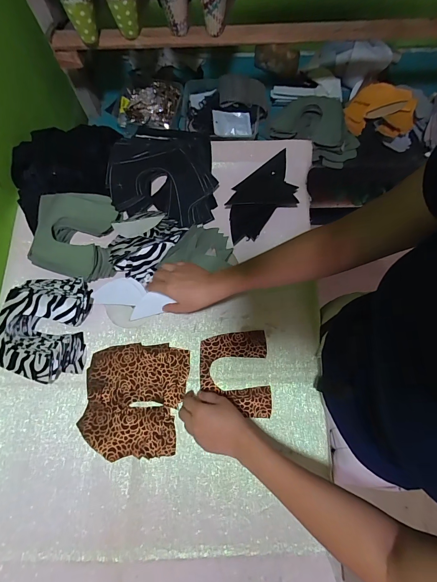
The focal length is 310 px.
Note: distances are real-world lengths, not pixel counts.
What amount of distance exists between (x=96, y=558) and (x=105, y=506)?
0.068 meters

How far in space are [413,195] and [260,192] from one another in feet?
1.152

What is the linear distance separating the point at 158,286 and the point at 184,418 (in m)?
0.215

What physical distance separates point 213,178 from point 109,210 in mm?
218

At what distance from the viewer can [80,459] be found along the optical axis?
50.7 cm

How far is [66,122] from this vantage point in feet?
2.778

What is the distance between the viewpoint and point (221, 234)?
0.613 metres

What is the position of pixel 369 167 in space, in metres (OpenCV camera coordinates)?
(0.397, -0.324, 0.801)

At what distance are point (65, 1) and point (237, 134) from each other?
1.365 ft

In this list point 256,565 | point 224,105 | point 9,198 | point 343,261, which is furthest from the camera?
point 224,105

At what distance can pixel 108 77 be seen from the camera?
94.5 cm

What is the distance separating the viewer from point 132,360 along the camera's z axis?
0.536 metres

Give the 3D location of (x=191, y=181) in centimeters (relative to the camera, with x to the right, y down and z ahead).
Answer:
(-5.7, -22.8, 63.7)

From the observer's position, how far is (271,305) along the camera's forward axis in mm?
578

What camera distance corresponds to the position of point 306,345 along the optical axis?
55.2 cm

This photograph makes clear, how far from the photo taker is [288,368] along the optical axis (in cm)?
54.3

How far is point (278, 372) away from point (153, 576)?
35.9 centimetres

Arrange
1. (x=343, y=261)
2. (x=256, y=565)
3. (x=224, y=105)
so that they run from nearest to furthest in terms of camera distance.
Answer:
(x=343, y=261), (x=256, y=565), (x=224, y=105)

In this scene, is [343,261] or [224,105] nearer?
[343,261]

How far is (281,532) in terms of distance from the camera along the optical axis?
0.471 meters

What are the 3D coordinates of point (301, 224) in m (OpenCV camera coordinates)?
(0.172, -0.138, 0.632)

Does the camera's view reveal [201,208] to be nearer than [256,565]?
No

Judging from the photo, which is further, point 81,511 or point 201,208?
point 201,208
